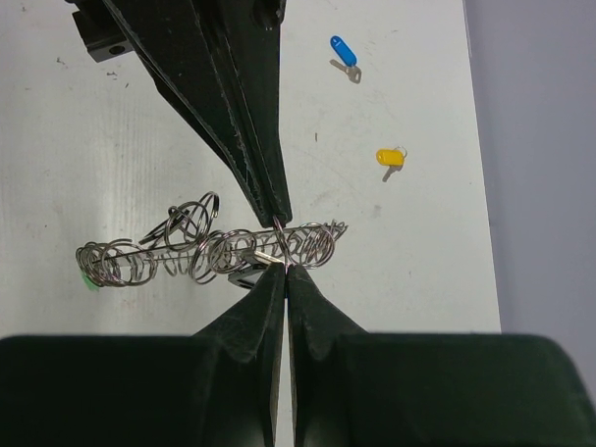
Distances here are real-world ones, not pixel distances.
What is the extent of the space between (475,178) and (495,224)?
0.294ft

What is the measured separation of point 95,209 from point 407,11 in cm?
56.9

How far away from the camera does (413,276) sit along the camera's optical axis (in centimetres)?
54.3

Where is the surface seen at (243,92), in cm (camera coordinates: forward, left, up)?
(11.6, 1.7, 3.9)

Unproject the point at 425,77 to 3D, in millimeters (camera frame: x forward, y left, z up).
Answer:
(625, -207, 236)

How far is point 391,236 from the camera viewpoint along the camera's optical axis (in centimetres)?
53.1

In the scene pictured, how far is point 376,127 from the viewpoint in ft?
1.795

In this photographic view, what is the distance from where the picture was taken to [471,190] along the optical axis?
25.41 inches

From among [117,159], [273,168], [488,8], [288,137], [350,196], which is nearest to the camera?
[273,168]

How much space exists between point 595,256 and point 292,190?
1.459 ft

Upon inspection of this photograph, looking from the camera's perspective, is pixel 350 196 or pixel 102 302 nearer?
pixel 102 302

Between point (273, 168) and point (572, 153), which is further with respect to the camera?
point (572, 153)

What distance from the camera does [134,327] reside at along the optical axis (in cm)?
34.2

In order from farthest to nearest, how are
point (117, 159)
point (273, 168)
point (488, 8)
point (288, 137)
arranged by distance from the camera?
point (488, 8) > point (288, 137) > point (117, 159) > point (273, 168)

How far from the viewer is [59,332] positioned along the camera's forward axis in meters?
0.312

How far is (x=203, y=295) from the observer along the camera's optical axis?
38.1 cm

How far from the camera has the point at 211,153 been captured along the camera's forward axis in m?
0.408

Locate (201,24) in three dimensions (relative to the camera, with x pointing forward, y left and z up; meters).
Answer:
(0.101, 0.025, 0.052)

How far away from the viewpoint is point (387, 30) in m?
0.592

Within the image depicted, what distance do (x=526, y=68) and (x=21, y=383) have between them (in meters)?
0.774

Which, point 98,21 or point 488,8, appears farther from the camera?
point 488,8

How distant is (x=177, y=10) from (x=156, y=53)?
0.012 m

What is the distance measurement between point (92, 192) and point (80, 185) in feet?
0.038
